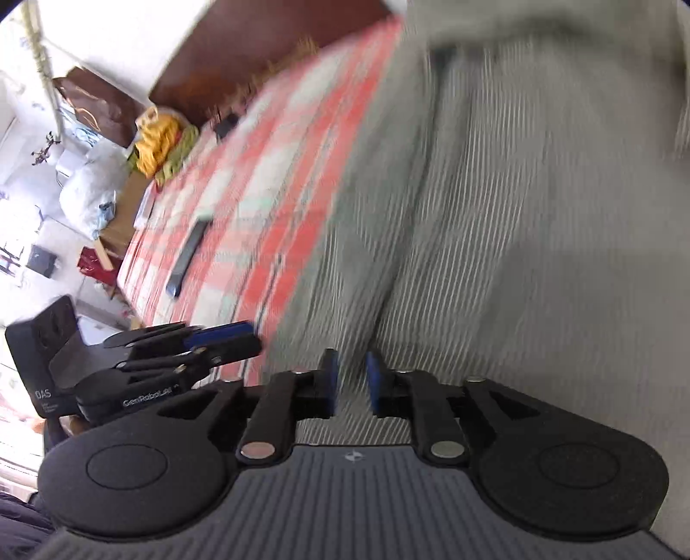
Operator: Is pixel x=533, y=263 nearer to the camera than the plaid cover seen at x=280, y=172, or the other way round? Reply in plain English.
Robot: Closer: pixel x=533, y=263
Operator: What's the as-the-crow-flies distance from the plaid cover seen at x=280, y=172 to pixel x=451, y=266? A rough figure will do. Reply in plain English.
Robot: Somewhere around 29 centimeters.
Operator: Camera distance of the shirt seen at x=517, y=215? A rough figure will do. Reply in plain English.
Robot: Approximately 16 centimeters.
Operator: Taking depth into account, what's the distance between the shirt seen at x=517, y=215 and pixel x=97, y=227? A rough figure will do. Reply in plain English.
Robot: Best guess: 145 centimeters.
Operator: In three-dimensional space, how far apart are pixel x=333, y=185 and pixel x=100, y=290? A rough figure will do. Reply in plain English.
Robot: It comes to 222 centimeters.
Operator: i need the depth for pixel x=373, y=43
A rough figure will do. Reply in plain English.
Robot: 37 centimeters from the camera.
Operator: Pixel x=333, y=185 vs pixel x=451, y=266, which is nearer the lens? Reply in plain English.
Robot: Should be pixel x=451, y=266.
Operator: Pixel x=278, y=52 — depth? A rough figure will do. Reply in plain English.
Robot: Close to 51 centimeters.
